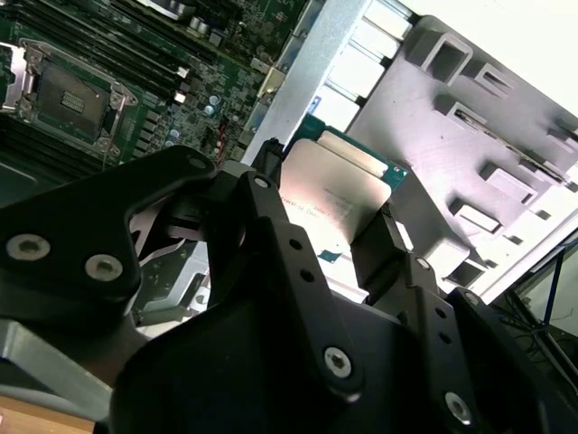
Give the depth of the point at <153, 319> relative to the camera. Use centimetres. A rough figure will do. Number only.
26
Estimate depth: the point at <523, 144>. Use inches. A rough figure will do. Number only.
14
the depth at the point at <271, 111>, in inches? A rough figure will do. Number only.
7
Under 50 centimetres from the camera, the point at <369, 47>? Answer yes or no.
Yes.
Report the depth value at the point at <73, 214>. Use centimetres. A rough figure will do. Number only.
7
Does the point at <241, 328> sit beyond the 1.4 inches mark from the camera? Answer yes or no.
Yes.
